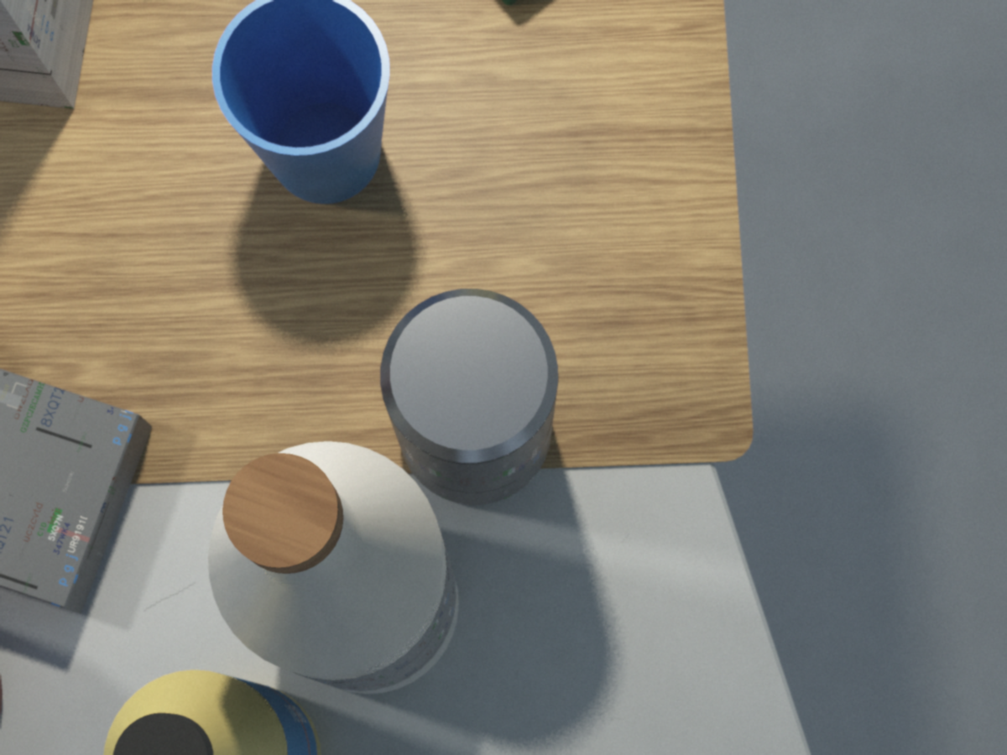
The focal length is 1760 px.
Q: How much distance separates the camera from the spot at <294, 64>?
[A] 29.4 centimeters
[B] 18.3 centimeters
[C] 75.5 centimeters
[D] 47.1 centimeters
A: C
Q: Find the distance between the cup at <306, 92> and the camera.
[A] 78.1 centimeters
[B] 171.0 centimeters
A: A
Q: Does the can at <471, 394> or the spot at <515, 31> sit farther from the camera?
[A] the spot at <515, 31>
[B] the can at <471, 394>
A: A
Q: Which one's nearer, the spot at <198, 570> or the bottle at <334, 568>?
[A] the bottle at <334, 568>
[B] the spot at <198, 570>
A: A
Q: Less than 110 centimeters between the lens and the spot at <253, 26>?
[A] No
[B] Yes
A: B
